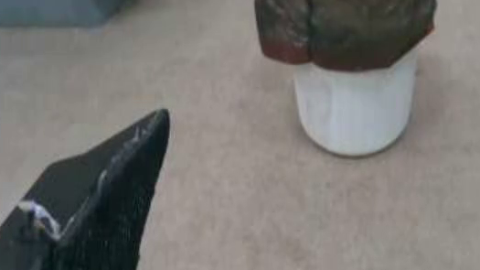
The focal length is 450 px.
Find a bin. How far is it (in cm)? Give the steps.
Location: (350, 22)
Opposite edges: (255, 17), (433, 28)
Apparent size = √((433 − 255)² + (28 − 17)²) = 178 px
Real size ≈ 25.3 cm
Distance = focal length × real size / apparent size = 450 × 25.3 / 178 = 64.0 cm
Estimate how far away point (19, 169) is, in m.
0.742
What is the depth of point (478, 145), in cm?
71.4
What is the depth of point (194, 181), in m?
0.700
